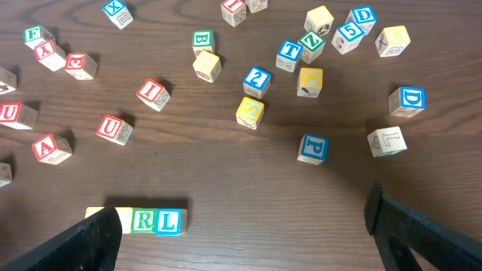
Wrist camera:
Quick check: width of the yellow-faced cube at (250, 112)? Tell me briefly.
Side to side, the width of the yellow-faced cube at (250, 112) is about 3.3 cm.
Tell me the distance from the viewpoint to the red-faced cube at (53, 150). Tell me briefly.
Measured from the camera, the red-faced cube at (53, 150) is 33.0 cm away.
